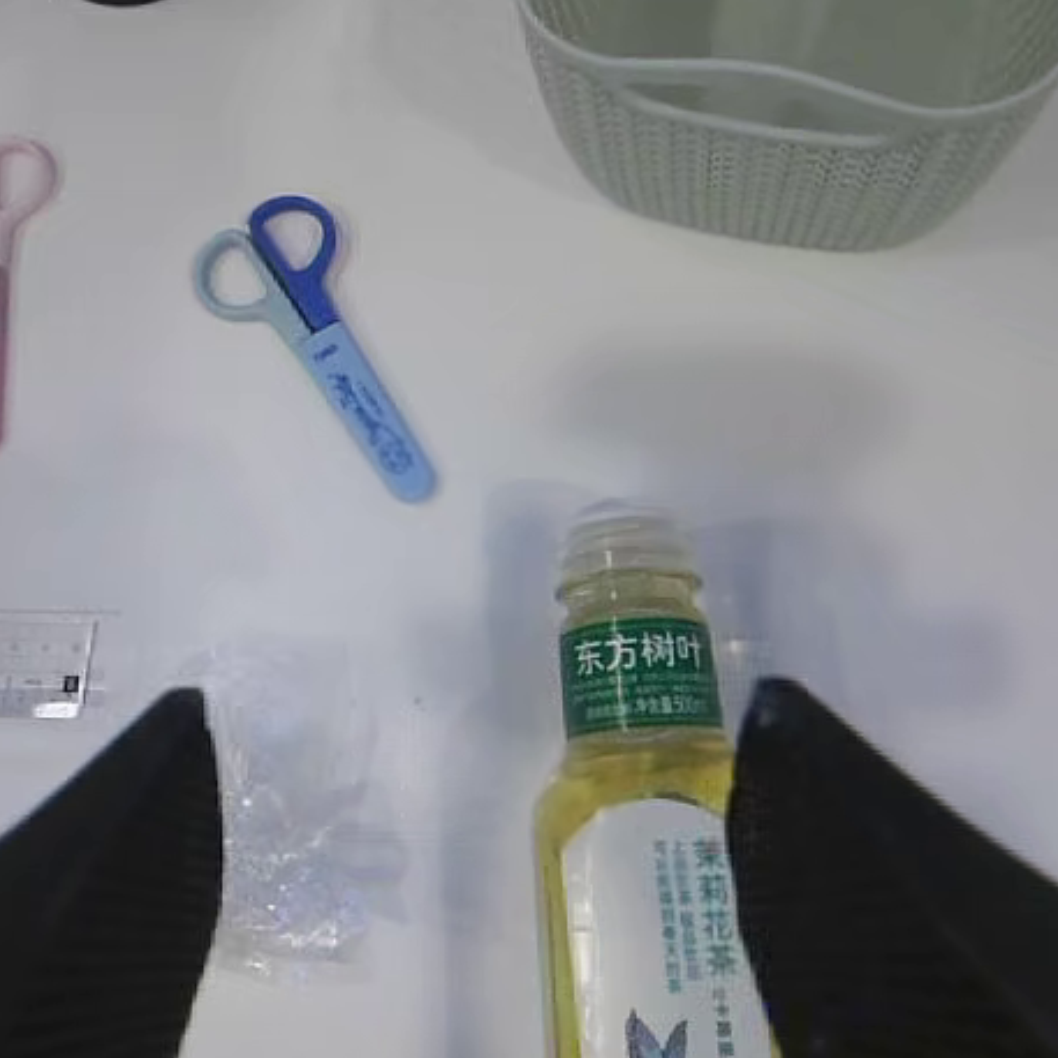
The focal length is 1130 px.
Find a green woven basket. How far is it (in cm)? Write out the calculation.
Location: (799, 84)
Edges: (547, 108), (1040, 108)
Apparent span = 1040 - 547 = 493 px
Actual span ≈ 13.1 cm
Distance = focal length * actual span / apparent span = 1130 * 13.1 / 493 = 30.0 cm
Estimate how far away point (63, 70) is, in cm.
44.1
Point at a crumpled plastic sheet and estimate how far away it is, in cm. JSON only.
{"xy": [292, 825], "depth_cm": 33.3}
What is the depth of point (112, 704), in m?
0.353
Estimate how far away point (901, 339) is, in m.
0.357
